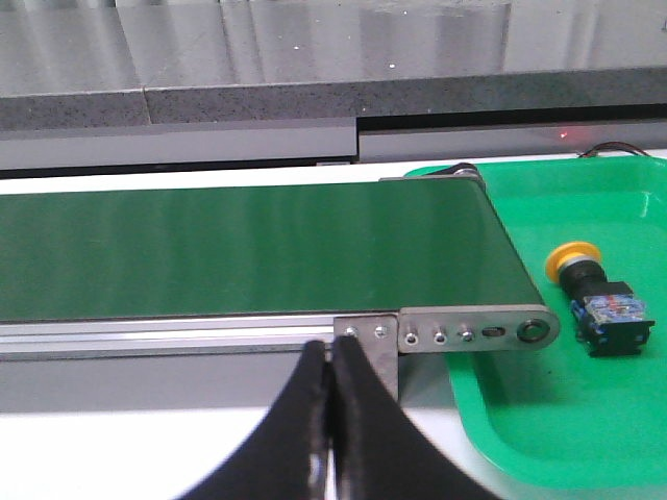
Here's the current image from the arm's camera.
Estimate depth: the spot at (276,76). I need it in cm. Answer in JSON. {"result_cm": 56.6}
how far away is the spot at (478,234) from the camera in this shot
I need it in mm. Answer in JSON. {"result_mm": 321}
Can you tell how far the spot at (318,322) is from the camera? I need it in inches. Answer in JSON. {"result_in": 10.5}
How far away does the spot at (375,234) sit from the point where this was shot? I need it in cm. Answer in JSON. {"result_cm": 32.8}
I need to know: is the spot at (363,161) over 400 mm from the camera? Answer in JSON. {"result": true}
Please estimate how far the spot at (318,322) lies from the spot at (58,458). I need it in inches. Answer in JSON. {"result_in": 6.3}
